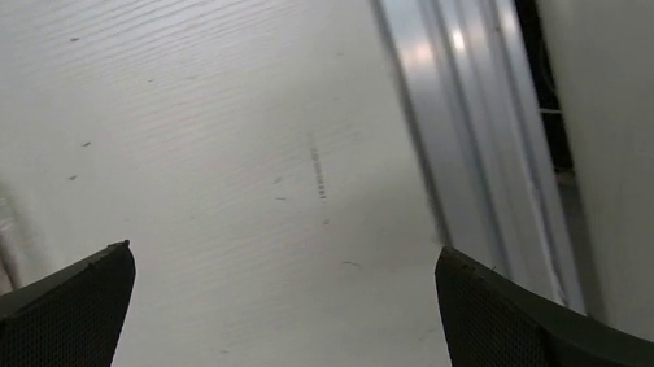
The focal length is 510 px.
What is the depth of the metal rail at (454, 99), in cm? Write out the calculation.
Real size: about 7.1 cm
Edge pixels: (408, 111), (534, 81)
Apparent size = sqrt((534 - 408)^2 + (111 - 81)^2) = 130 px
Distance from the camera = focal length * real size / apparent size = 510 * 7.1 / 130 = 27.9 cm
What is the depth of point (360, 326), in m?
0.311
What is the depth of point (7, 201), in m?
0.300
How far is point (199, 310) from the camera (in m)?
0.313
